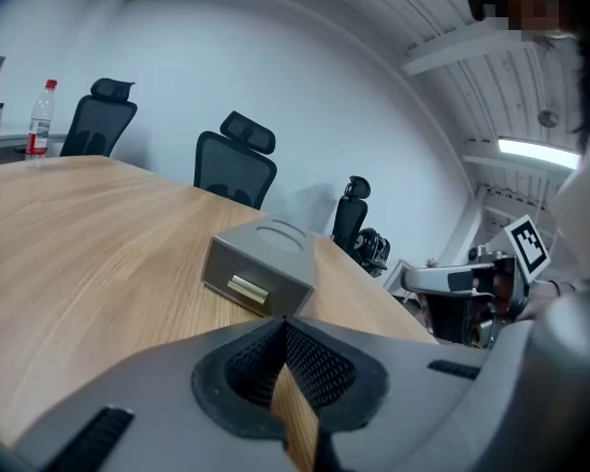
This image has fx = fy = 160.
**Does point (218, 191) lie farther from the camera than the box at (260, 258)? (Y/N)**
Y

**The box at (260, 258) is how far from point (218, 191) (millimeters)?**
836 mm

**Please tell me the depth of point (370, 222) as seen from the camera. Give it in millimeters.**
1856 mm

**Please determine whether point (274, 284) is closer to the camera than point (337, 139). (Y/N)**
Y

**Is point (154, 314) nearer the camera than point (206, 96), or is it the reverse?**
point (154, 314)

**Along the viewing direction, how far away is point (178, 173) (millimeters)?**
1161 mm

**Point (206, 96) from point (274, 284), distance (millimeters)?**
1635 mm

